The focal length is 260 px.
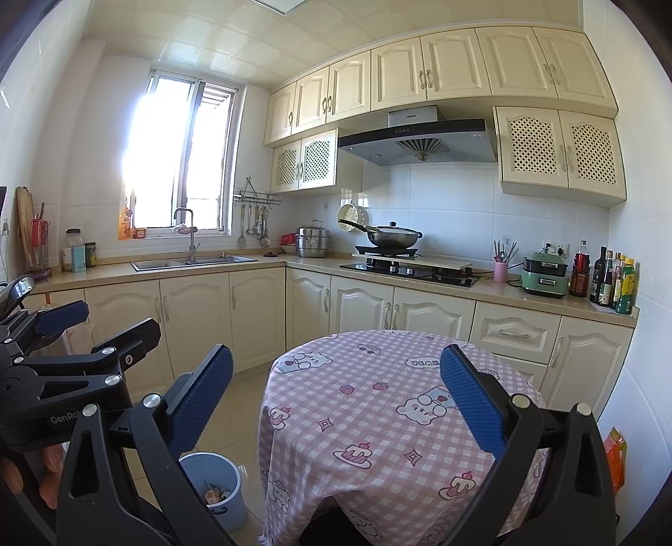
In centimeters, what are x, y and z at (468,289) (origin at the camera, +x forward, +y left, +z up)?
(102.7, -58.2, -7.1)

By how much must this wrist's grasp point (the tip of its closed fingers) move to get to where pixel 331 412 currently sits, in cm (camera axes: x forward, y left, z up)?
(25.4, 0.7, -19.3)

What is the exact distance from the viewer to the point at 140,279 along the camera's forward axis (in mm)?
1012

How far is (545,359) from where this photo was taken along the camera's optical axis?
77.5 centimetres

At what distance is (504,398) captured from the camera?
2.94 inches

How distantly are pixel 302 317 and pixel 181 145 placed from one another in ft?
5.355

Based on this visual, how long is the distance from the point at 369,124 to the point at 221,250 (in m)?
1.464

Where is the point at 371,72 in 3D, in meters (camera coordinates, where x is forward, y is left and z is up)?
(1.320, -0.236, 1.319)

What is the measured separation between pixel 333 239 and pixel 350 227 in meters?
0.194

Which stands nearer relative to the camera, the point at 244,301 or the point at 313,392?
the point at 313,392

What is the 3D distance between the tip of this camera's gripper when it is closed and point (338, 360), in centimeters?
47.8

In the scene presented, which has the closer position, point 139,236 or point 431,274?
point 431,274

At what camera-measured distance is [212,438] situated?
3.256 ft

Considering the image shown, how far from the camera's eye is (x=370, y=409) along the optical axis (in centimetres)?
39.4

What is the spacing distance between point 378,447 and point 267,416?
209 mm

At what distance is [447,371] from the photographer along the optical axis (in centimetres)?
11.0

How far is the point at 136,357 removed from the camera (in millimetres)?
107

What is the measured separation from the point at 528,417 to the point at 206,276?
1.472 meters

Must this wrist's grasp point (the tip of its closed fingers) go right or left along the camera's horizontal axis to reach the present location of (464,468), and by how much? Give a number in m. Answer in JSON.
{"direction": "right", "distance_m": 0.170}

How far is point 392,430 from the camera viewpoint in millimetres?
336

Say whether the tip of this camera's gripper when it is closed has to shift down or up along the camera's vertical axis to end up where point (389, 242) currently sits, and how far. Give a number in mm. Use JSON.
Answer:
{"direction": "up", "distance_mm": 216}

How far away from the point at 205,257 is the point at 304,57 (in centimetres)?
173.0

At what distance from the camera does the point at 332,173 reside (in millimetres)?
1764

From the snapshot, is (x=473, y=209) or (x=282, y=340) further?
(x=282, y=340)

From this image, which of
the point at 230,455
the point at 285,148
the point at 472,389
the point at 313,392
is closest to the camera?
the point at 472,389

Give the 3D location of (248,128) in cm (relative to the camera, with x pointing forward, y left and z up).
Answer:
(193.4, 75.7, 126.9)

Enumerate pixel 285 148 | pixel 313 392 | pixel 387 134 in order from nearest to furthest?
1. pixel 313 392
2. pixel 387 134
3. pixel 285 148
